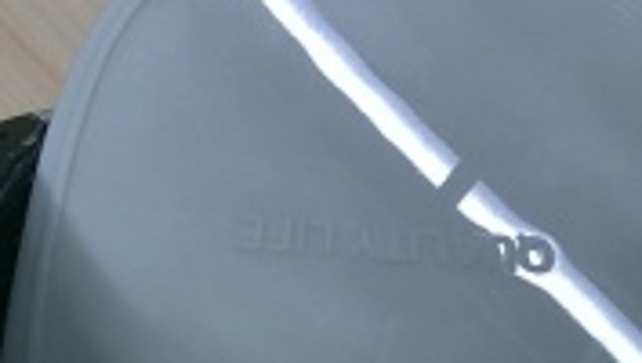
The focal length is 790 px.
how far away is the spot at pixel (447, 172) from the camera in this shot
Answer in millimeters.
Approx. 83 mm.
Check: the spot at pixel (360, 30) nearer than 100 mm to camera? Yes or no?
Yes.
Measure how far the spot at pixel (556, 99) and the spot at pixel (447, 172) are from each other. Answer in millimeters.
Approx. 15 mm.
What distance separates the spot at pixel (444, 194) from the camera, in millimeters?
Approx. 83 mm.
